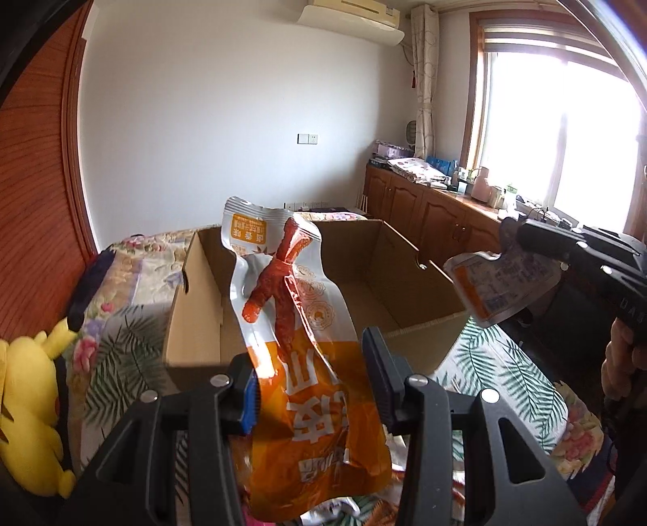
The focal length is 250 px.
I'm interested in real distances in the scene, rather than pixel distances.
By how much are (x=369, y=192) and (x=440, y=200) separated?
2.773 feet

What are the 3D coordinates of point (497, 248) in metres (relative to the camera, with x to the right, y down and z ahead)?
(0.959, -0.109, 1.105)

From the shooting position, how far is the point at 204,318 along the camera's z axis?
0.903 feet

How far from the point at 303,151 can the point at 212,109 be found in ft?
2.691

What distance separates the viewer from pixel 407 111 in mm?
1955

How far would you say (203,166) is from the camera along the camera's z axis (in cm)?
164.1

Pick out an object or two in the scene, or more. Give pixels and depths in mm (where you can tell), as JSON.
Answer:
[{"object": "open cardboard box", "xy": [198, 307], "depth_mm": 265}, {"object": "yellow plush toy", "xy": [28, 397]}]

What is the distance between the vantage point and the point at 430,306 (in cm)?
30.9

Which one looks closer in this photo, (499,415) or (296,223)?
(499,415)

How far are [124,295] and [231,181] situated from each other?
1402 millimetres

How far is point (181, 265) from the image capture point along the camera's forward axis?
898 mm

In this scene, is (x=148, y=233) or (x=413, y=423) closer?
(x=413, y=423)

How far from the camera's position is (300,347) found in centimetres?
10.8

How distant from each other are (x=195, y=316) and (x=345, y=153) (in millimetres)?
2099

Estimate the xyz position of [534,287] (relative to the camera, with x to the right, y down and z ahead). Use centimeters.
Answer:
(15.0, 1.3, 12.7)

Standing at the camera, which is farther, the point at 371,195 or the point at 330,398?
the point at 371,195

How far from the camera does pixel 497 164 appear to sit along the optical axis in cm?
141.1

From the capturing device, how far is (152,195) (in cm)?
157.1
